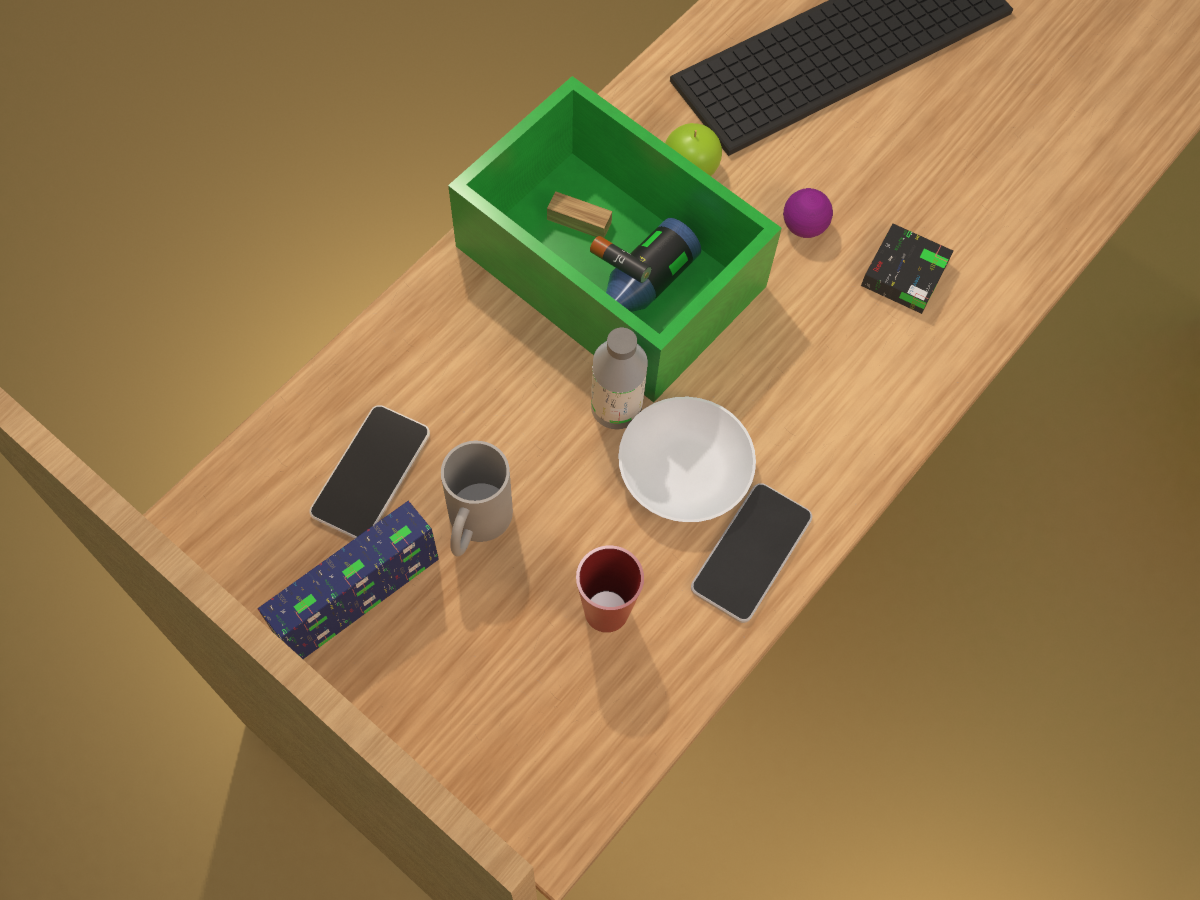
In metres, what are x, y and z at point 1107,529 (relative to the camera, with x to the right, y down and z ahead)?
(0.852, 0.133, 2.310)

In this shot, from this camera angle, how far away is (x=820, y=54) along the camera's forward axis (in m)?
1.698

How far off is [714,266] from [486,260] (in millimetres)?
262

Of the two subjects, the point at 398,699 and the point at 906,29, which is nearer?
the point at 398,699

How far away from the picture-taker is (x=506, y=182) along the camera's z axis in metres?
1.554

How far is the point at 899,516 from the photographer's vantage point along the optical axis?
230.9 cm

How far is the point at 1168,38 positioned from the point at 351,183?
1434 mm

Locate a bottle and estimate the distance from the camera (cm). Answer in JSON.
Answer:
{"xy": [618, 379], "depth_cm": 139.8}

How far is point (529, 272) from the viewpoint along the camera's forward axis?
149.4 cm

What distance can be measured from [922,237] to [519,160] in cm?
46.9

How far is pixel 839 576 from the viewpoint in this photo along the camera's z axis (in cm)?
226.2

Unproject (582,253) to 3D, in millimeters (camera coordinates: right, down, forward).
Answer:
(-20, -226, 1586)

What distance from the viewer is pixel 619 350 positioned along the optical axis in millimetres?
1369

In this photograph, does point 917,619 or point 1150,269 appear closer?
point 917,619

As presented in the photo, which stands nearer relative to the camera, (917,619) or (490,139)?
(917,619)

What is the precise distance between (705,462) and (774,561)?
5.21 inches

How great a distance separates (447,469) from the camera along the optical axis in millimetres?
1377

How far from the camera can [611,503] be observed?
146.1 cm
